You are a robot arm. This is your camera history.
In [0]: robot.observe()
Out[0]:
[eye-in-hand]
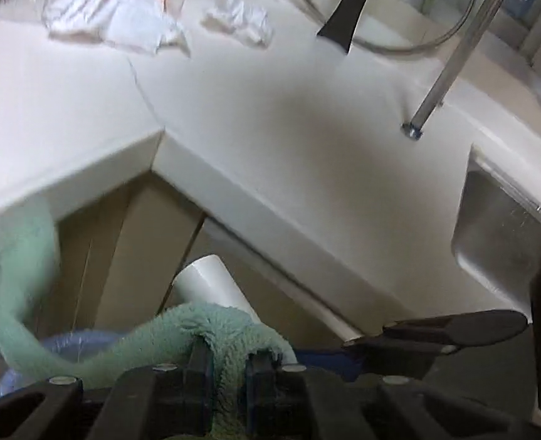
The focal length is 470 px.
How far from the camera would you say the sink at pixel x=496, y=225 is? 70.1cm
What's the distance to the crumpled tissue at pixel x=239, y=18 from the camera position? 52.4cm
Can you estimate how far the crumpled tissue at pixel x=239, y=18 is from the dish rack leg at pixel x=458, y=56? 26.5cm
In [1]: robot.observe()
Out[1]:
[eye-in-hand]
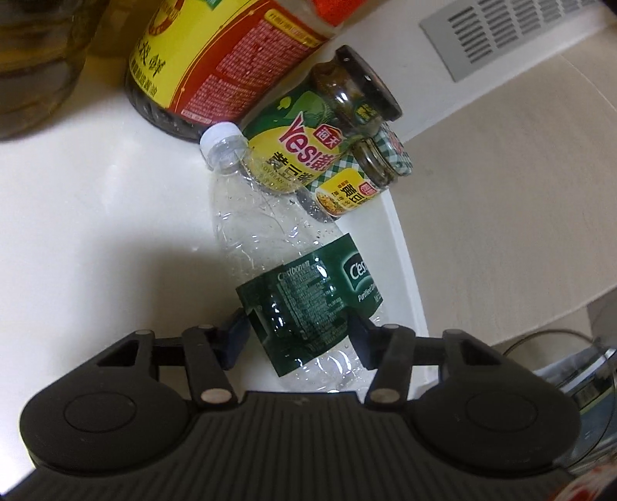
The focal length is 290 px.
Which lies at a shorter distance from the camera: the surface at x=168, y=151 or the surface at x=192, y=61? The surface at x=192, y=61
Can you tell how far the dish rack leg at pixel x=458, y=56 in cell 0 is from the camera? 49.5cm
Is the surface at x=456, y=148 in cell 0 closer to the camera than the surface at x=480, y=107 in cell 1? No
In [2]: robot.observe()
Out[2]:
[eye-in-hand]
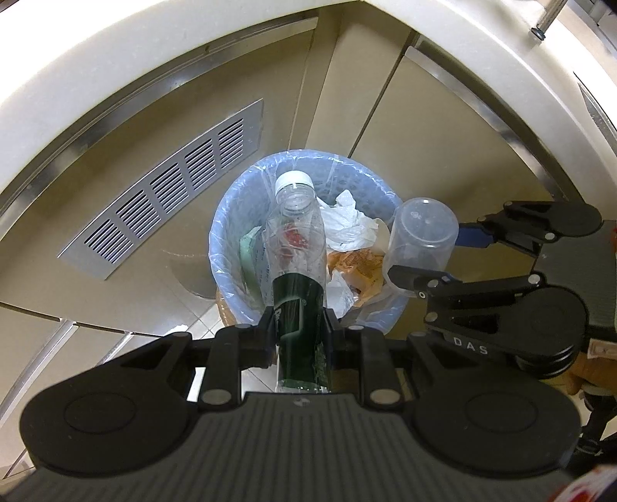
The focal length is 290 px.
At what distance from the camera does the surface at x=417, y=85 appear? 24.3cm
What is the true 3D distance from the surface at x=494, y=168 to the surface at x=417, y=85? 11.6cm
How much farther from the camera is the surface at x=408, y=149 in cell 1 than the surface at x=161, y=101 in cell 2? 15.9cm
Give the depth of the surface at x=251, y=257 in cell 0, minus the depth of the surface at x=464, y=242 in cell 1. 11.5cm
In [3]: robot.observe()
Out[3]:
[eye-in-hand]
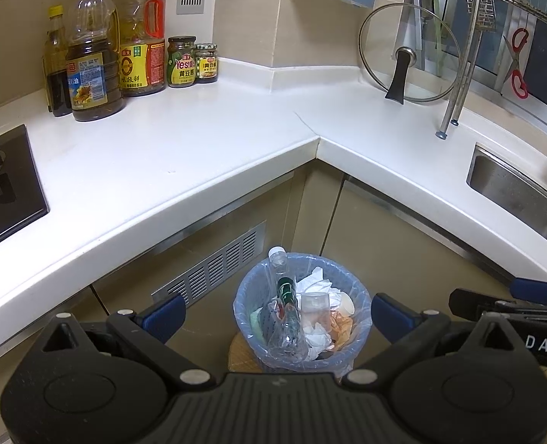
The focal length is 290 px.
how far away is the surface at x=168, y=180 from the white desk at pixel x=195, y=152 6.6cm
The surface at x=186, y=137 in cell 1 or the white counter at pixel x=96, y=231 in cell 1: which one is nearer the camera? The white counter at pixel x=96, y=231 in cell 1
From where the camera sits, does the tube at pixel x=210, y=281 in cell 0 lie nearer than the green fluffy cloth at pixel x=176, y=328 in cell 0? No
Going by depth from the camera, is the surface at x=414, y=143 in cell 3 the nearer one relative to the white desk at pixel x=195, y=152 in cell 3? No
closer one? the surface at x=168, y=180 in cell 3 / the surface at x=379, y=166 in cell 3 The surface at x=168, y=180 in cell 3
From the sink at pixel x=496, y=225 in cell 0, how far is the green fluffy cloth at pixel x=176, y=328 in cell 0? 68.2cm
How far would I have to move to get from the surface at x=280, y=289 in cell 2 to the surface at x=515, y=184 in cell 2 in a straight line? 26.1cm
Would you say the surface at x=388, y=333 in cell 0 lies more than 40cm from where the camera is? No
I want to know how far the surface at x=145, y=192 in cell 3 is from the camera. 26.7cm
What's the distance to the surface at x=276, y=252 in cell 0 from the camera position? 32.8cm
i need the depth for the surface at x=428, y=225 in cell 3 35.3cm
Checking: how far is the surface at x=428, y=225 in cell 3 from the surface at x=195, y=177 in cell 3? 30.9cm
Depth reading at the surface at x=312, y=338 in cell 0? 37.4cm
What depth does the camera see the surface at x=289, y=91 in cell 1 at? 18.6cm
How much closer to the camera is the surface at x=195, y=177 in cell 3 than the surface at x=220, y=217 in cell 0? 4.5cm
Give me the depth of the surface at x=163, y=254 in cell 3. 31.7cm
